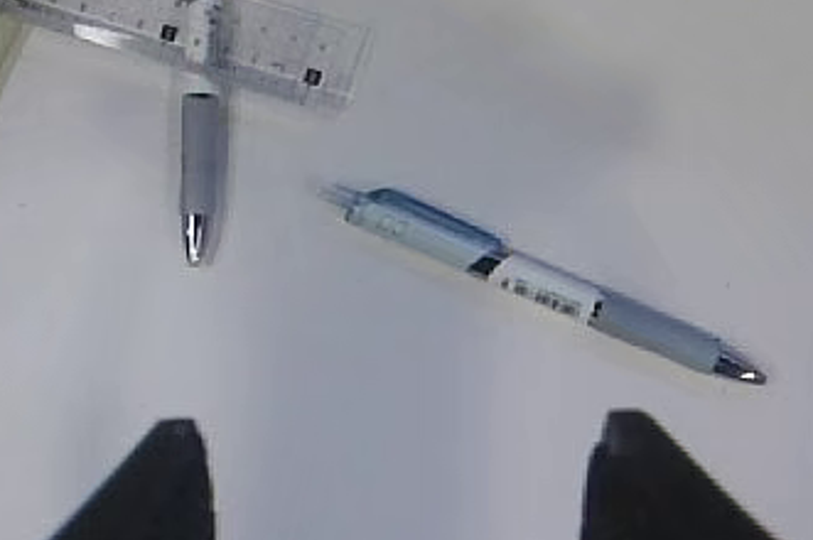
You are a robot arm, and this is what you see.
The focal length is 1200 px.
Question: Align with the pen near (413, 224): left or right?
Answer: For the pen near (413, 224), it's right.

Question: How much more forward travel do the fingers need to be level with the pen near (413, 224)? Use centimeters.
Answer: Approx. 24.0 cm.

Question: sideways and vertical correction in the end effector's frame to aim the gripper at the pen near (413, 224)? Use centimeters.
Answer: Go 1.2 cm right and 9.1 cm down.

